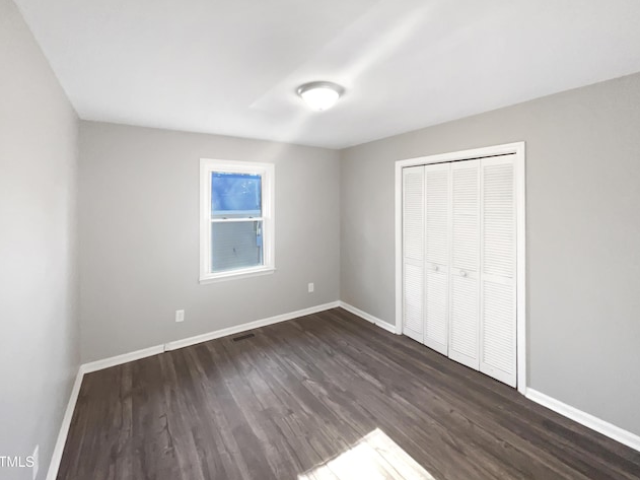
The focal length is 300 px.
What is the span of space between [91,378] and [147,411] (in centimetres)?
91

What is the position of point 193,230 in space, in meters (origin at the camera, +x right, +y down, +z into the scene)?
(-1.46, -0.11, 3.44)

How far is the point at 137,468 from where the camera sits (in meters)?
1.82

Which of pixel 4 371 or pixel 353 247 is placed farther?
pixel 353 247

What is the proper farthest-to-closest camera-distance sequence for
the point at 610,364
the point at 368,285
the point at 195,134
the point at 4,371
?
the point at 368,285 → the point at 195,134 → the point at 610,364 → the point at 4,371

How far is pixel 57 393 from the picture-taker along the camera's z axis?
1.92m

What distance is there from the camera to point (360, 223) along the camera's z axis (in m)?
4.21

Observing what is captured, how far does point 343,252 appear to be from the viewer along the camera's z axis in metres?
4.57

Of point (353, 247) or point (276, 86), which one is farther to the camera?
point (353, 247)

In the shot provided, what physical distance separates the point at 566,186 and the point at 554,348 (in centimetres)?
125

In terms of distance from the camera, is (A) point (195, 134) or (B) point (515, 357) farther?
(A) point (195, 134)

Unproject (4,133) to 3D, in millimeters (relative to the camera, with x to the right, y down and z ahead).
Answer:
(-1212, -409, 1153)

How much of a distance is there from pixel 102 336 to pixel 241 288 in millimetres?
1466

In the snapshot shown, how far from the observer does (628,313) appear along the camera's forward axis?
1964 millimetres

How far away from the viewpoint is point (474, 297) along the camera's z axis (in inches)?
114

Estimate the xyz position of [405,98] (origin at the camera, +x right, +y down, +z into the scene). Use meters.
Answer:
(0.68, -1.12, 2.38)

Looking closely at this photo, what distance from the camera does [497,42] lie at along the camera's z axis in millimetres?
1561

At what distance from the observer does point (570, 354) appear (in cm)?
224

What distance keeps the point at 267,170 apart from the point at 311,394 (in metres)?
2.67

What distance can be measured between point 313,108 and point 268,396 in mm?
2415

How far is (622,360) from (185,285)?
385cm

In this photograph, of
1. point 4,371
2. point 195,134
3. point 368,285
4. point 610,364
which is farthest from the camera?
point 368,285

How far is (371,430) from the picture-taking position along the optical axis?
6.96 ft
